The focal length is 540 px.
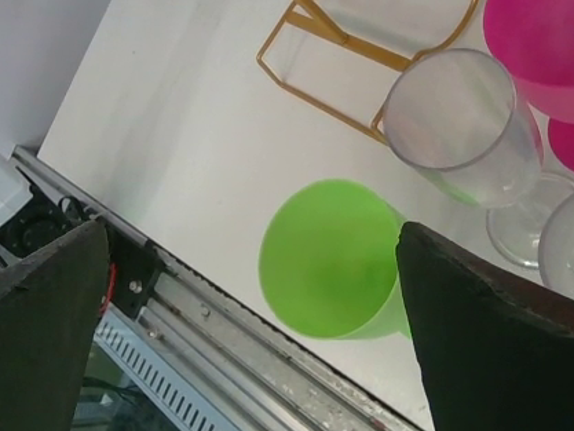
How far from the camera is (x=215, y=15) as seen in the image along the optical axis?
62.1cm

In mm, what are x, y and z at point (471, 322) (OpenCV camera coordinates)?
(34, 20, 103)

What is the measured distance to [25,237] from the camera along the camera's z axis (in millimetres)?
508

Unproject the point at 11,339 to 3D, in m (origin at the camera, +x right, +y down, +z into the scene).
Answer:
(-0.046, 0.021, 0.089)

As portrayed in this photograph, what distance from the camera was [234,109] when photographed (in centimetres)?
56.9

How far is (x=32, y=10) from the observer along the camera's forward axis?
0.743 metres

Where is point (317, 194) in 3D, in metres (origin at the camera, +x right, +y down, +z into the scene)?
(0.016, -0.012, 0.298)

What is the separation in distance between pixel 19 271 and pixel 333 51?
17.96 inches

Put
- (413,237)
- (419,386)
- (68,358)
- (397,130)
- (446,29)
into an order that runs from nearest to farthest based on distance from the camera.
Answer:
(68,358) < (413,237) < (397,130) < (419,386) < (446,29)

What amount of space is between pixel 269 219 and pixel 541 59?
28.5cm

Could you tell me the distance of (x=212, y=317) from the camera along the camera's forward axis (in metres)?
0.524

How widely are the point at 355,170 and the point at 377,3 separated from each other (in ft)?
0.540

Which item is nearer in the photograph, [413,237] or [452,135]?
[413,237]

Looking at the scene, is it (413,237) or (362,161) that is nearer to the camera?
(413,237)

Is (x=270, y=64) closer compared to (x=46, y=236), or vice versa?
(x=46, y=236)

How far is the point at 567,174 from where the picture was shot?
15.05 inches

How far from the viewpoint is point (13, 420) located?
0.091 meters

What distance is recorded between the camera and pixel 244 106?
0.562 m

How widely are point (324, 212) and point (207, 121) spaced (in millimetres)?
319

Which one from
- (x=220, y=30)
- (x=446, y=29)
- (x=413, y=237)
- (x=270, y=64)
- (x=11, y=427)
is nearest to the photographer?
(x=11, y=427)

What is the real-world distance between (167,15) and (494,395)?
67.4 centimetres

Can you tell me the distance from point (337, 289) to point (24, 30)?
66.7 cm

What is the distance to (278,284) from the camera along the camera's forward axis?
0.998ft
